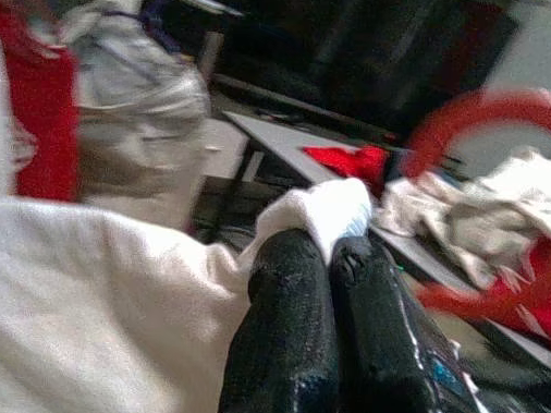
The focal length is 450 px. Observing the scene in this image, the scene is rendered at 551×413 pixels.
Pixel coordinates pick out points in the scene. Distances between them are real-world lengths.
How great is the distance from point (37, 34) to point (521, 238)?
32.04 inches

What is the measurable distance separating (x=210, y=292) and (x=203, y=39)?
3.253 feet

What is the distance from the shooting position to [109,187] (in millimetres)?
903

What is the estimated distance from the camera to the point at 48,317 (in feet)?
0.372

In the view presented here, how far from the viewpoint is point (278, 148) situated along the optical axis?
87.9 cm

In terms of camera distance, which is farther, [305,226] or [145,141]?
[145,141]

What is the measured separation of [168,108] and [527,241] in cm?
63.6

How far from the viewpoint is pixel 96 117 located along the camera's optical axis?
2.545ft

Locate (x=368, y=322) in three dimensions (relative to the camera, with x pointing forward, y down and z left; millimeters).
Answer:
(64, 17, -14)

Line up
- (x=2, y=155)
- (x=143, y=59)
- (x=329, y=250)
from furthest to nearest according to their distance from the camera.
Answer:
(x=143, y=59) > (x=2, y=155) > (x=329, y=250)

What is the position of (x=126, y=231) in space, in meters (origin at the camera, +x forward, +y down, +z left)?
(0.107, 0.006, 0.036)

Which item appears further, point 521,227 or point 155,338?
point 521,227

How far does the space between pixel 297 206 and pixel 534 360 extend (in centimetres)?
55.6

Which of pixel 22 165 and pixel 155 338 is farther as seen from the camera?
pixel 22 165

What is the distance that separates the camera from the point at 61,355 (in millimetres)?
107

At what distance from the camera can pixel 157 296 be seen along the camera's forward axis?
4.03 inches

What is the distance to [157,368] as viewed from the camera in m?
0.098

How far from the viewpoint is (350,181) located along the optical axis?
0.379 feet

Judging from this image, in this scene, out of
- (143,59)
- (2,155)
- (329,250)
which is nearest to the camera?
(329,250)

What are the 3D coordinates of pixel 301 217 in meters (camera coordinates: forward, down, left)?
(0.089, 0.002, -0.005)

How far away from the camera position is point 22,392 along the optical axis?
0.105 meters

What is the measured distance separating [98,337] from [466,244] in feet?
2.113

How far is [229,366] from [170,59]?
87.5 cm
